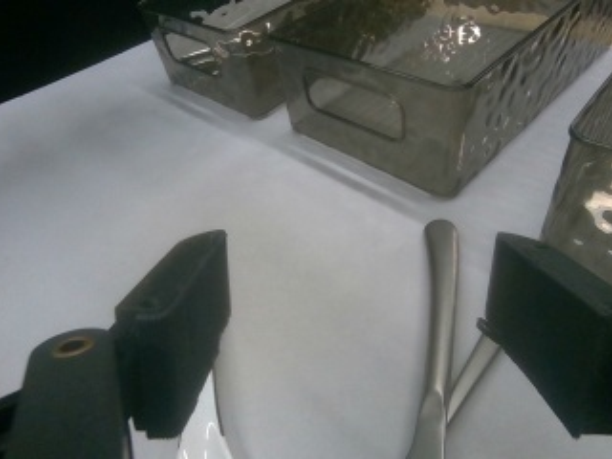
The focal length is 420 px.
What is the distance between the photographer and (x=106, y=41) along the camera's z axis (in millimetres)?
562

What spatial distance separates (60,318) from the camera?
244 mm

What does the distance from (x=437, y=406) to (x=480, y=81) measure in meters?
0.158

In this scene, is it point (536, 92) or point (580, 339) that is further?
point (536, 92)

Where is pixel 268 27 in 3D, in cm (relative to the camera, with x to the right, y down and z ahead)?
(-2.9, -15.7, 32.2)

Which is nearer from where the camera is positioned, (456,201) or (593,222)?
(593,222)

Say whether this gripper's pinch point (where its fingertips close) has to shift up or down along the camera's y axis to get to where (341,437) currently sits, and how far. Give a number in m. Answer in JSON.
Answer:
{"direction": "down", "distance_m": 0.080}

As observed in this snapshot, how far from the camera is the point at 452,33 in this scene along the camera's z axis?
0.414 metres

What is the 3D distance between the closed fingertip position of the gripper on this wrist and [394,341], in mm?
104

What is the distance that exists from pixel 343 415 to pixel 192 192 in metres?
0.193

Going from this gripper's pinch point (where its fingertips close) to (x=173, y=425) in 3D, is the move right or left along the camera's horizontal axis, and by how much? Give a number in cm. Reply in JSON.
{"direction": "left", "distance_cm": 3.6}

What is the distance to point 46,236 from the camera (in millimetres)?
298

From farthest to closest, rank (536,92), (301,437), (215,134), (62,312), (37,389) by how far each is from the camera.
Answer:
(215,134) → (536,92) → (62,312) → (301,437) → (37,389)

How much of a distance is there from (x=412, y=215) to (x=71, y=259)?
222 millimetres

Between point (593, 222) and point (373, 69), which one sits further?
point (373, 69)

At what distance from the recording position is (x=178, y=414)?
7.2cm

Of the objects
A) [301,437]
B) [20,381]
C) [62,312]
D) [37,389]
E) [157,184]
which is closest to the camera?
[37,389]

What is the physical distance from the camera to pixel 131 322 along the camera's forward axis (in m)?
0.066

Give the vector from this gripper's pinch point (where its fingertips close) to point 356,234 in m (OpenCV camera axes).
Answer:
(0.018, -0.004, 0.139)

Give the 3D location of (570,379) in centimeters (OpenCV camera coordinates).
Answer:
(4.7, 2.7, 7.2)

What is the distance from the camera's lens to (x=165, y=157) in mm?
343

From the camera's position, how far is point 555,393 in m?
0.076

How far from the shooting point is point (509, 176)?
26.3cm

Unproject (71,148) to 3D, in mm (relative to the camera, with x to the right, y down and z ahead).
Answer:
(-209, -73, 378)

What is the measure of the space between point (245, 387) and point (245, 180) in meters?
0.155

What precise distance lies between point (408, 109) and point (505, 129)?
80 mm

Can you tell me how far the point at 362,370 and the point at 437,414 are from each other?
3.8 centimetres
